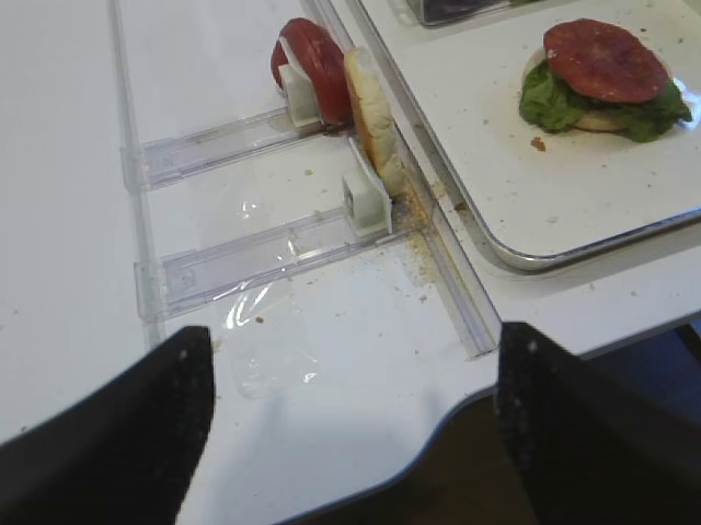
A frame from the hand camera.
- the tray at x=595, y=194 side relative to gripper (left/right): Right
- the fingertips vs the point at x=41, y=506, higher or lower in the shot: Higher
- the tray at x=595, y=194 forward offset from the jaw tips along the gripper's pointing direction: 213 mm
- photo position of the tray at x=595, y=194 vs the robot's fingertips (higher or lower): Higher
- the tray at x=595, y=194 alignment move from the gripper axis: Right 150 mm / down 26 mm
